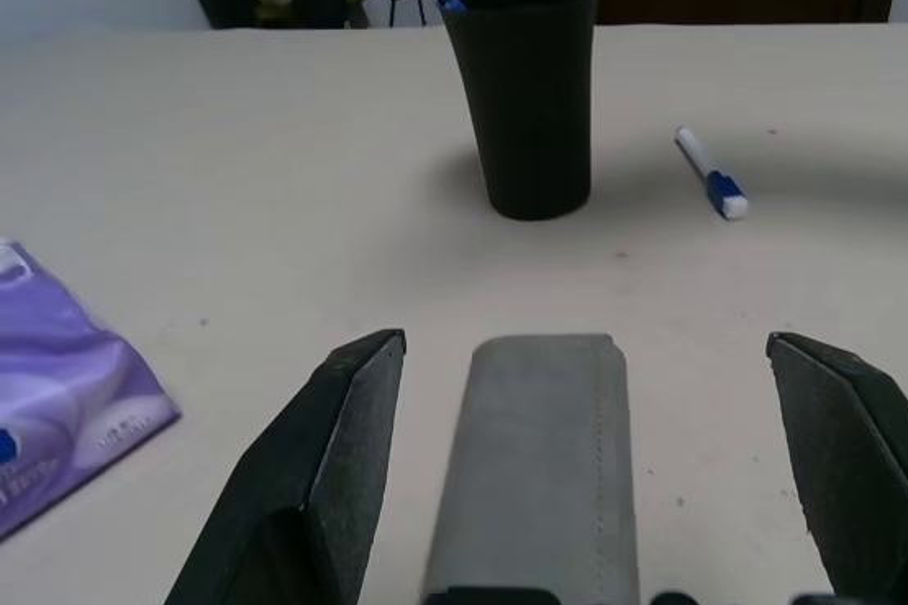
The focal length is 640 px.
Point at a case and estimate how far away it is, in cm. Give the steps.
Pixel: (540, 477)
Opposite edges: (449, 462), (632, 479)
Apparent size = sqrt((632 - 449)**2 + (479 - 462)**2) = 184 px
Physical size ~ 5.9 cm
Depth = focal length * physical size / apparent size = 640 * 5.9 / 184 = 20.5 cm
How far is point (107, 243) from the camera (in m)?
0.408
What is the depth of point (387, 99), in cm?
57.8
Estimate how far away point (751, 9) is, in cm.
217.6
